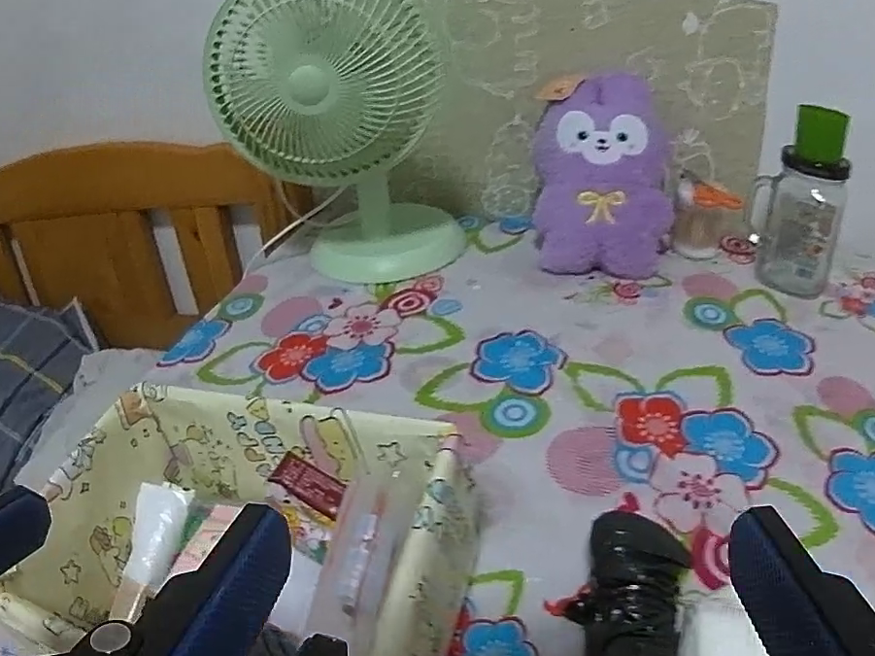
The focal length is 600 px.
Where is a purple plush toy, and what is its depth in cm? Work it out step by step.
Pixel: (601, 146)
Opposite edges: (540, 175), (664, 175)
Span in the image = 664 − 540 = 124 px
Actual span ≈ 12.6 cm
Depth = focal length × actual span / span in the image = 600 × 12.6 / 124 = 61.0 cm
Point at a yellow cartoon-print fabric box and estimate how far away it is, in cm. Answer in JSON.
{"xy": [208, 444], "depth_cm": 30.1}
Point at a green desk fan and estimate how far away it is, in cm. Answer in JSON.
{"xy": [320, 53], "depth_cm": 42.4}
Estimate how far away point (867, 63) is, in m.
0.534
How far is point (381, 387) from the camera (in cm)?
45.0
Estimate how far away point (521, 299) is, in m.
0.554
